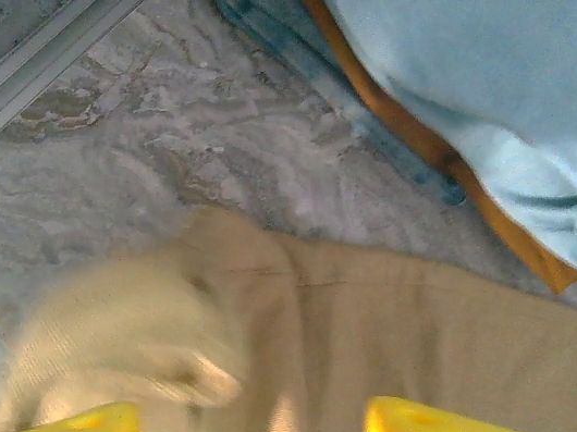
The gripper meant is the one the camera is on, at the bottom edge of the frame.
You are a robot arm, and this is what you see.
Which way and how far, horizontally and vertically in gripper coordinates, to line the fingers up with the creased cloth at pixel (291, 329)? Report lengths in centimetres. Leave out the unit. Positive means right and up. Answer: 2.5, -7.8
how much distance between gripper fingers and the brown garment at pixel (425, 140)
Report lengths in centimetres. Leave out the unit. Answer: 26.8
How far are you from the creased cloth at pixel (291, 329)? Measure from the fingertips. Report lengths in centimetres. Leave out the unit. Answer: 17.1
